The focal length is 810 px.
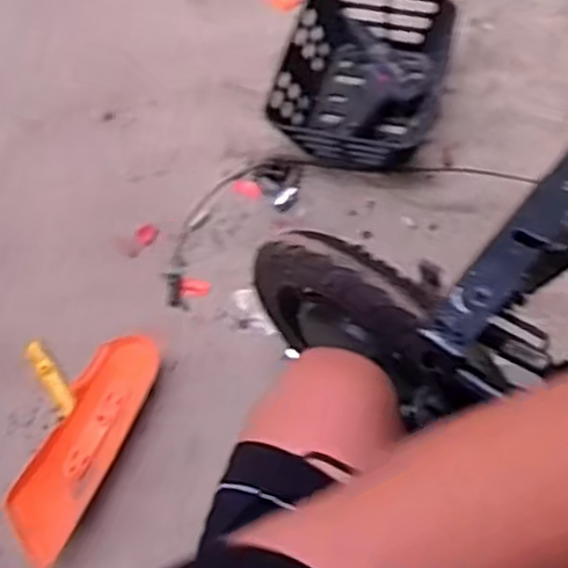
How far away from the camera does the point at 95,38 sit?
1.66m

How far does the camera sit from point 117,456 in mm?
1216

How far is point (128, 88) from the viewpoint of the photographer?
1574 millimetres

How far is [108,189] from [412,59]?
601 mm

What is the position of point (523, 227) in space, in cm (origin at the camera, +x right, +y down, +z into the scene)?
(17.5, -4.1, 57.9)

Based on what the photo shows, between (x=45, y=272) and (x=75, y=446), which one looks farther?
(x=45, y=272)

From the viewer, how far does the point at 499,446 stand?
0.997ft

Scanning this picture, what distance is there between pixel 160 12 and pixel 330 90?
438mm

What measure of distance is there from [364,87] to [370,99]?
0.05 metres

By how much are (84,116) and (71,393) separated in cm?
55.5

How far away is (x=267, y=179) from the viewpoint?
144.3 centimetres

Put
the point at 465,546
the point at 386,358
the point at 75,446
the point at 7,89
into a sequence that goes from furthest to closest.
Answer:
the point at 7,89 > the point at 75,446 > the point at 386,358 > the point at 465,546

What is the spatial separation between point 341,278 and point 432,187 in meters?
0.58

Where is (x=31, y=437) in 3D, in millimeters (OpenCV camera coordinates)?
(-384, 236, 1271)

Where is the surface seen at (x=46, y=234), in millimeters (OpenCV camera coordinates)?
(-415, -87, 1460)

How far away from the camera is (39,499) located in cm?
117.9

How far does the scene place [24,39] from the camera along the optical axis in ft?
5.47

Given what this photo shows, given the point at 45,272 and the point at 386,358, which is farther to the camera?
the point at 45,272

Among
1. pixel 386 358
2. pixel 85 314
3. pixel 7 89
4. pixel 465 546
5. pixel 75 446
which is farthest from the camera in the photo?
pixel 7 89

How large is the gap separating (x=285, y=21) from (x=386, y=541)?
1.47m

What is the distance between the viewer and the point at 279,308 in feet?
3.41

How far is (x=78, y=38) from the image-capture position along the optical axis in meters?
1.67

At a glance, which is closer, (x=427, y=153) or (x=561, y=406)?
(x=561, y=406)
